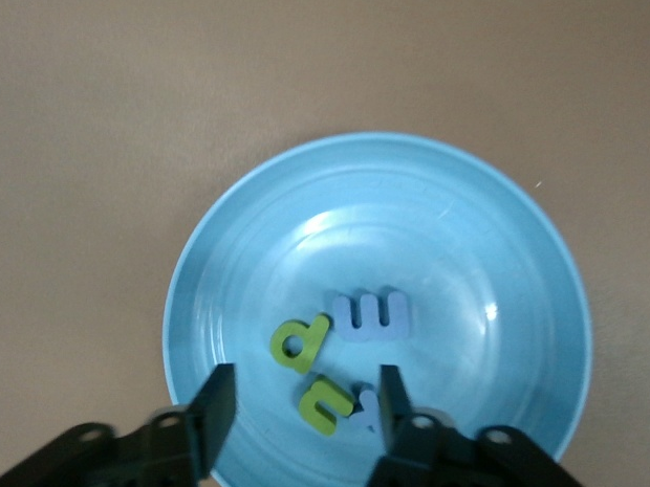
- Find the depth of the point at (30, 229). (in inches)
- 9 in
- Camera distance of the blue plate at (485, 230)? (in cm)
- 20 cm
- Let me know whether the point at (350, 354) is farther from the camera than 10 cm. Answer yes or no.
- yes
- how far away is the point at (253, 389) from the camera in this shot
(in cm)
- 21 cm
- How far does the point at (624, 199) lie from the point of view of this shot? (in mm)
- 202 mm
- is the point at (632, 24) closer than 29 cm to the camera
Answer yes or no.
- yes
